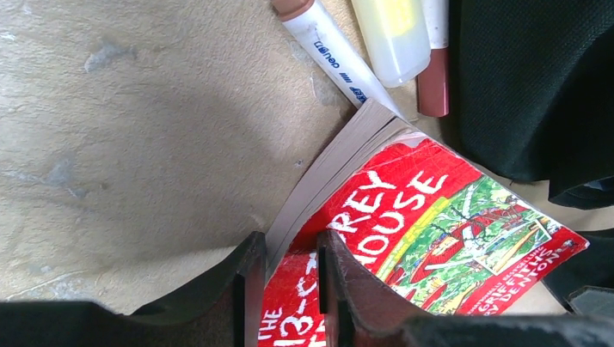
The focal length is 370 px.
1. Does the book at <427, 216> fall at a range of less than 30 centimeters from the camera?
yes
